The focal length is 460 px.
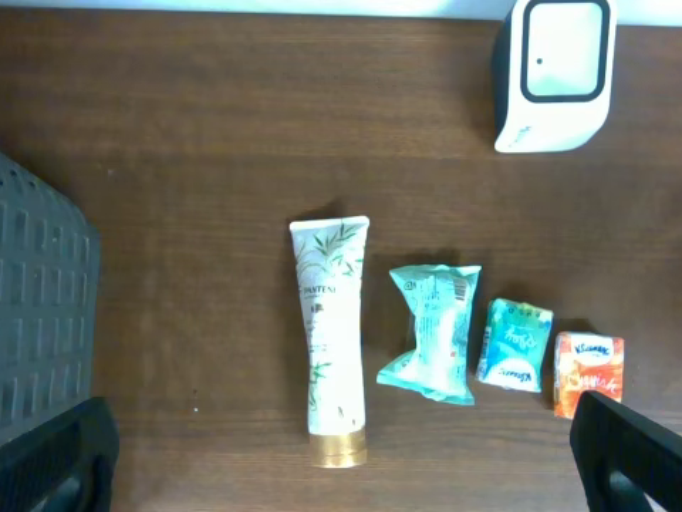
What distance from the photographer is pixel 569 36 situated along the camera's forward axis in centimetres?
38.4

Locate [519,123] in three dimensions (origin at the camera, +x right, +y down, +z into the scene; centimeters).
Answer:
(15.7, -11.7, 40.3)

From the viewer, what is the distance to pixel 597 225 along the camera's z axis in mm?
446

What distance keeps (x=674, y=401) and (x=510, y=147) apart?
286 mm

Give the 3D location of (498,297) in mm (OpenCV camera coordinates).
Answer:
(150, 40, 437)

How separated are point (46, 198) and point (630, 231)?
1.685 feet

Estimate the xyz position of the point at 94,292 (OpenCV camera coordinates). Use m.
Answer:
(-0.229, 0.034, 0.430)

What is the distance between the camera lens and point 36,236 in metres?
0.327

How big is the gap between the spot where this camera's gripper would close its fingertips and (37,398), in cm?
33.6

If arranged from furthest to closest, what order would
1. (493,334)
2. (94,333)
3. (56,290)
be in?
(94,333) → (493,334) → (56,290)

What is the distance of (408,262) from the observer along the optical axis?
44.2cm

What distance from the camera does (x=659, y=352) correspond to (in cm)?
43.1

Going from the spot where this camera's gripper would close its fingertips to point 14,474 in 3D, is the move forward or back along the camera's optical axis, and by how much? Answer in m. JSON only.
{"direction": "back", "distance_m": 0.027}

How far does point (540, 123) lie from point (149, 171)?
14.45 inches

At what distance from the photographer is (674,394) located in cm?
42.6

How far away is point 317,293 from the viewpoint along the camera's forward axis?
39.7 centimetres

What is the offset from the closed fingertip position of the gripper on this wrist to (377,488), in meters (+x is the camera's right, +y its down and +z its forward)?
(0.032, 0.177, 0.320)

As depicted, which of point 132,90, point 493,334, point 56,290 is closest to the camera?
point 56,290

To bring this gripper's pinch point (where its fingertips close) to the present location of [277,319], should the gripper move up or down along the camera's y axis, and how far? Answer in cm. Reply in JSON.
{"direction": "down", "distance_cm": 2.5}

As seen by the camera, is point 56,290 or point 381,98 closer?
point 56,290

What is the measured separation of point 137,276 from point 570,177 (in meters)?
0.432

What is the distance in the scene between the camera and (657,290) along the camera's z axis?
43.8cm

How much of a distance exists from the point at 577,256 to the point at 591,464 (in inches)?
15.77

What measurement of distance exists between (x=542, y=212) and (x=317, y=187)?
22.1cm

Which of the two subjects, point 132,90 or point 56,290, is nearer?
point 56,290

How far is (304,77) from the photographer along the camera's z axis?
18.31 inches

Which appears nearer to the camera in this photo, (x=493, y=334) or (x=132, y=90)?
(x=493, y=334)
